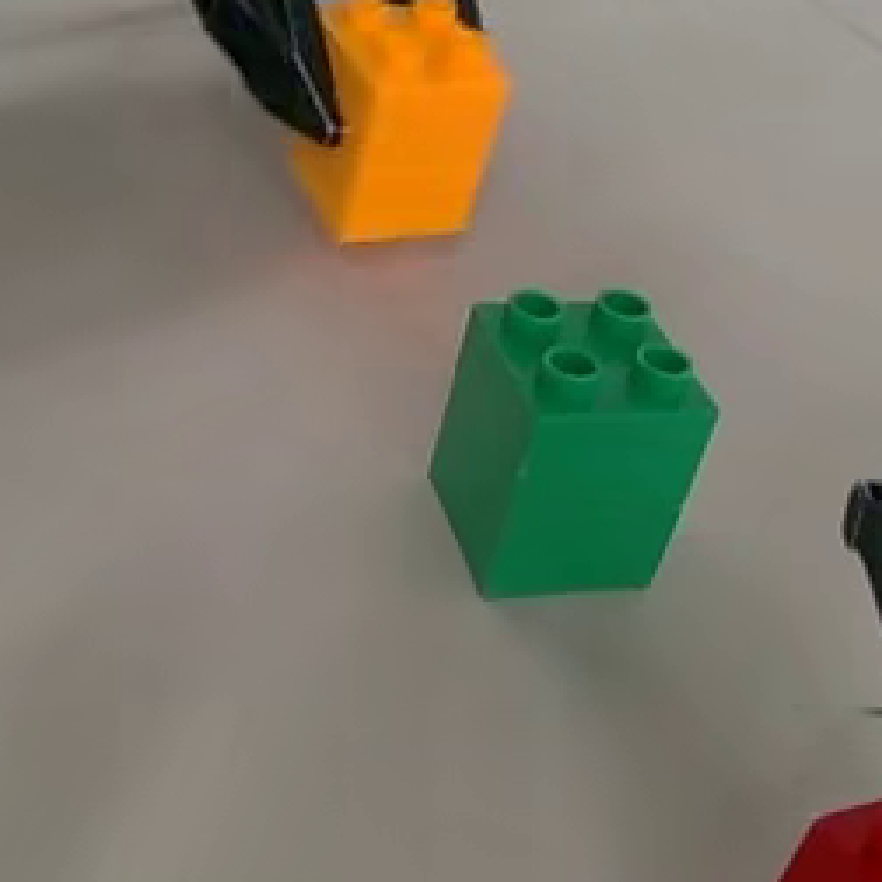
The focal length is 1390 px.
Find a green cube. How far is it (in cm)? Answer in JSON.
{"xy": [579, 421], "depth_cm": 20.7}
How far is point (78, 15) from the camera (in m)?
0.384
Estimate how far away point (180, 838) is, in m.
0.181
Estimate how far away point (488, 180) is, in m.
0.342
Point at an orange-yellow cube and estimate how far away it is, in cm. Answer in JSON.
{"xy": [418, 71], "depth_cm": 28.6}
